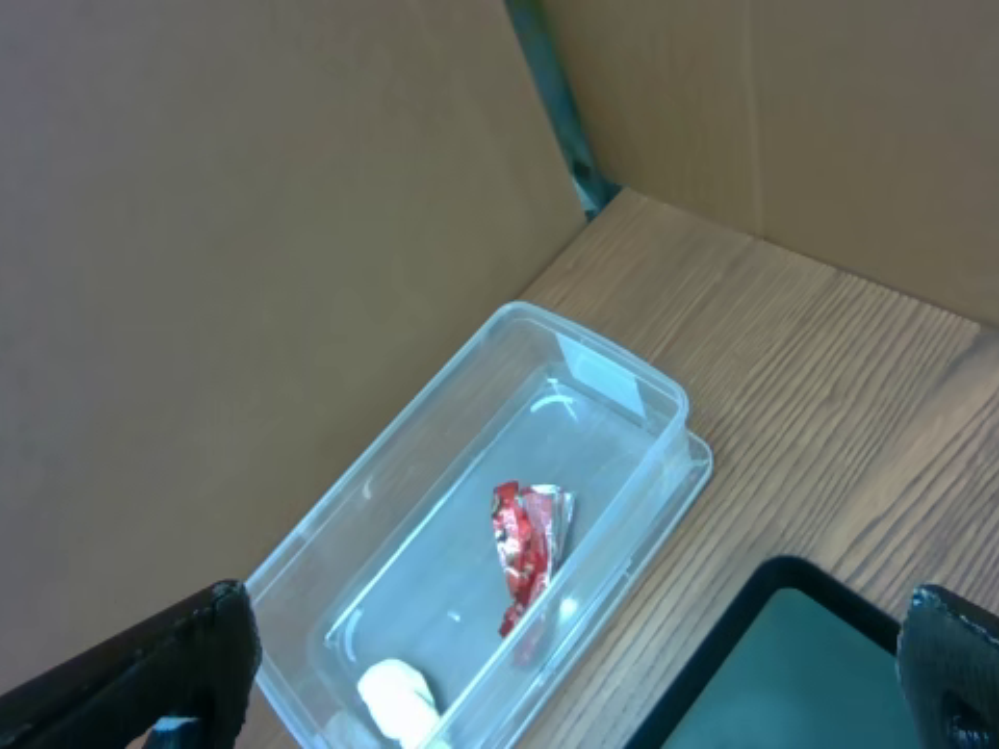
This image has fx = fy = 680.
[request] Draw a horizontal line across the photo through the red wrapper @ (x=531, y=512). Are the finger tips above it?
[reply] no
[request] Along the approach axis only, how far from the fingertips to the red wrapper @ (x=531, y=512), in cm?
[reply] 35.3
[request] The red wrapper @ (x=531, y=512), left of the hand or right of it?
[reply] left
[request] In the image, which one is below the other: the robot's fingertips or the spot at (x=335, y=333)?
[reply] the robot's fingertips
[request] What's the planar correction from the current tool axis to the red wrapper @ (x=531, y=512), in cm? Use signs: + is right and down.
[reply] -3.5, 24.1
